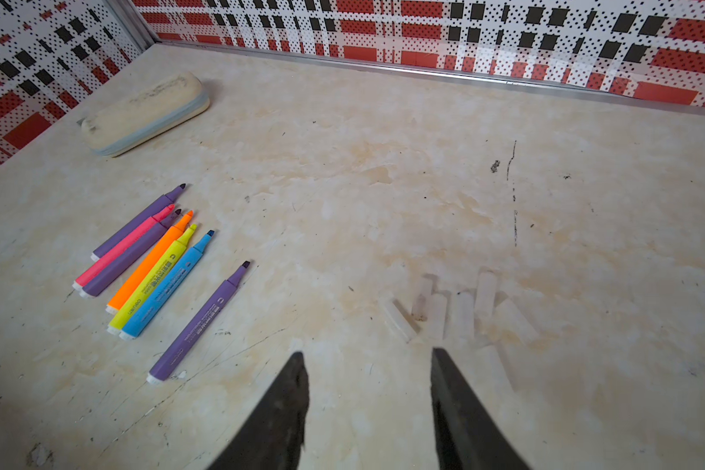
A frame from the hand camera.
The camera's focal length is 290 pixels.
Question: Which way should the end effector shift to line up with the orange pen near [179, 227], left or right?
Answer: left

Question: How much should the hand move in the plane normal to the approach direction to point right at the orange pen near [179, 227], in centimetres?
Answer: 23.1 to the left, 9.2 down

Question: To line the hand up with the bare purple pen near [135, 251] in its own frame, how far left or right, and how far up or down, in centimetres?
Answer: 27.4 to the left, 10.9 down

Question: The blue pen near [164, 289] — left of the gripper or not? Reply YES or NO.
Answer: YES

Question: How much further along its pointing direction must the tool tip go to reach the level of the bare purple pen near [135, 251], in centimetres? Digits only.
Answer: 21.7

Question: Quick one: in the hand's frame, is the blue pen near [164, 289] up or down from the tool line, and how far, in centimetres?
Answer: 12.4 down

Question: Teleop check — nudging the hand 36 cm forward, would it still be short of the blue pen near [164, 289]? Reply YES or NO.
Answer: NO

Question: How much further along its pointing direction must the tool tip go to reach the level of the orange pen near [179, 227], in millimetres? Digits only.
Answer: 238

